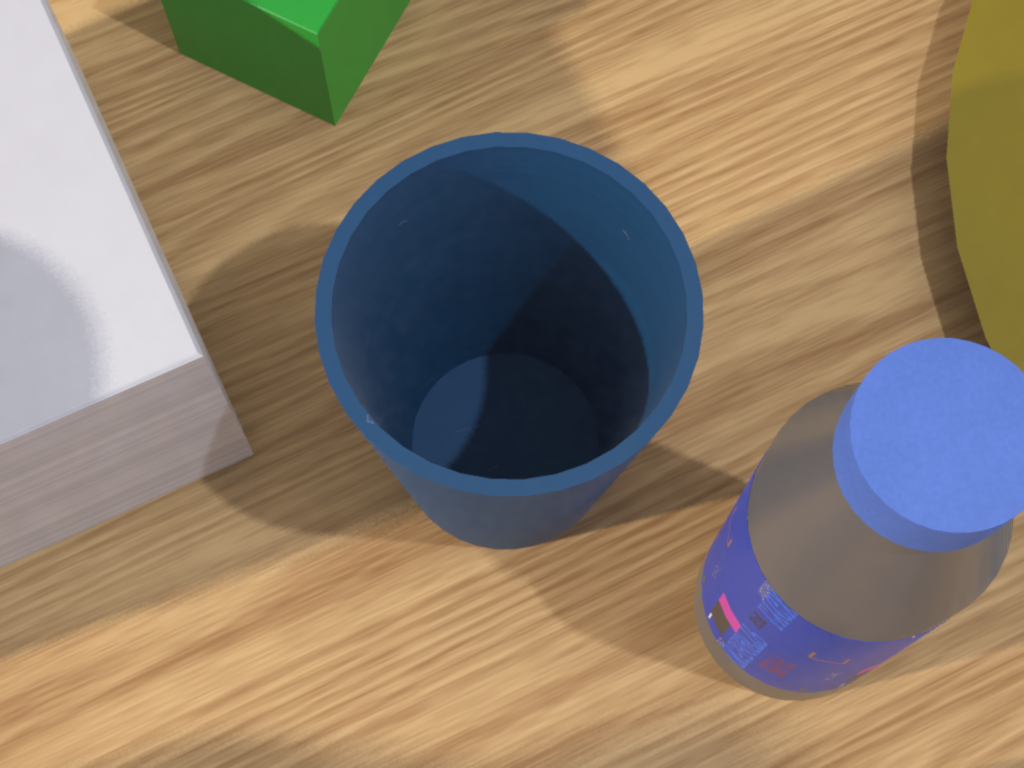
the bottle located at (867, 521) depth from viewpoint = 24.9 centimetres
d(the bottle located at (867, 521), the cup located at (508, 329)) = 14.0 centimetres
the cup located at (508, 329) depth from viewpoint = 37.3 centimetres
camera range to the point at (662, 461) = 38.1 centimetres
